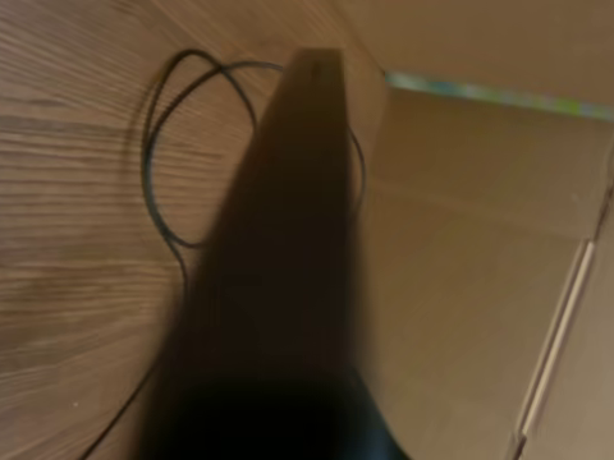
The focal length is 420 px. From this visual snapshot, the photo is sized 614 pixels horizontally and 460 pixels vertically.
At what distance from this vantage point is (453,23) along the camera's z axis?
584 millimetres

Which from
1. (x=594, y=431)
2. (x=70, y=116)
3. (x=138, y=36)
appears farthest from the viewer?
(x=594, y=431)

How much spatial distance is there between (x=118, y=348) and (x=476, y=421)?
2.324ft

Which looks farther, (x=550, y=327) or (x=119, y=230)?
(x=550, y=327)

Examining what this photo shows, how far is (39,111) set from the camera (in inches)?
11.16

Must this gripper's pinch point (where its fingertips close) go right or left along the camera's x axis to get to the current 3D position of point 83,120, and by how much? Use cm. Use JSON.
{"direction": "left", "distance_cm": 16.9}

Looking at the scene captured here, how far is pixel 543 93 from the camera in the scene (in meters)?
0.755

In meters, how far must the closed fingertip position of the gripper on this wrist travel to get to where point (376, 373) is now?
0.867

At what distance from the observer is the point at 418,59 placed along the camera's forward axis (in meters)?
0.736

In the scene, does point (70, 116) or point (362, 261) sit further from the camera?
point (362, 261)

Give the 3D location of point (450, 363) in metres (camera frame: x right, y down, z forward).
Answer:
(0.291, 0.270, 0.839)

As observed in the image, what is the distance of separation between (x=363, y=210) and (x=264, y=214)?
2.941ft

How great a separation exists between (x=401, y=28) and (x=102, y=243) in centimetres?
53.0

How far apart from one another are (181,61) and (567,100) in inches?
28.09

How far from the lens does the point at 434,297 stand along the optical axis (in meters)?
0.860

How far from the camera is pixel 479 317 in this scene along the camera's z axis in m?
0.822

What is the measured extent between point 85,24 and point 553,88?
73.7 centimetres

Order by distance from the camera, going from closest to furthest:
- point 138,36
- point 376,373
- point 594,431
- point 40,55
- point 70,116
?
point 40,55, point 70,116, point 138,36, point 594,431, point 376,373

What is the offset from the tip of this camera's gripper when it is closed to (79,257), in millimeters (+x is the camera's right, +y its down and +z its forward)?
(-188, -11, 249)

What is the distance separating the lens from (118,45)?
1.055ft

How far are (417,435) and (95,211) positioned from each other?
0.791 metres

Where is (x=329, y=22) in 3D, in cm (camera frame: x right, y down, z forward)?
(3.2, -29.8, 59.6)

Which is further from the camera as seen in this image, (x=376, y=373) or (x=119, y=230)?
(x=376, y=373)

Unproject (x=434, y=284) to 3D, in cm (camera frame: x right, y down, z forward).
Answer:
(26.3, 11.3, 86.2)

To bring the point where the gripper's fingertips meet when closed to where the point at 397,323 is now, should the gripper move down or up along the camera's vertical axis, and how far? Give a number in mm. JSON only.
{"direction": "down", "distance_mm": 167}

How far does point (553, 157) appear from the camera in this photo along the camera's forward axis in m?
0.789

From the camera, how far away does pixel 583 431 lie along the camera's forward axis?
74.1cm
